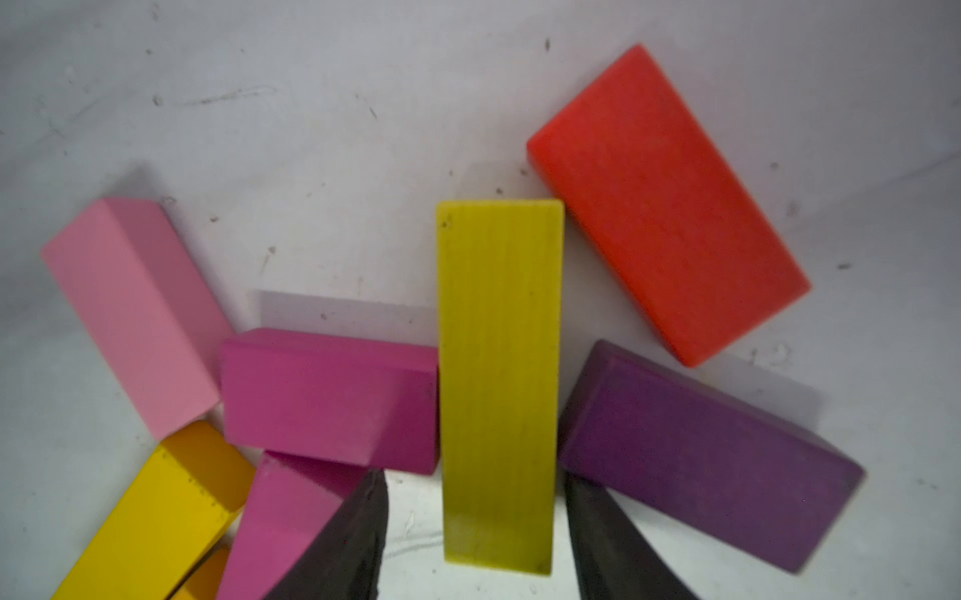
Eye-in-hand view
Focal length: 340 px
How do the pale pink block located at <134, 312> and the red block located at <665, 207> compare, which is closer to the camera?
the red block
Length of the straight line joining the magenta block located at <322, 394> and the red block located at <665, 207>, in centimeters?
about 9.3 centimeters
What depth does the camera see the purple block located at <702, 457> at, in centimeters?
about 7.8 centimeters
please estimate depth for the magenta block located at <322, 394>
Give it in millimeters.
about 89 millimeters
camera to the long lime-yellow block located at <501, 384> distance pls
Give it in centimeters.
about 7.9 centimeters
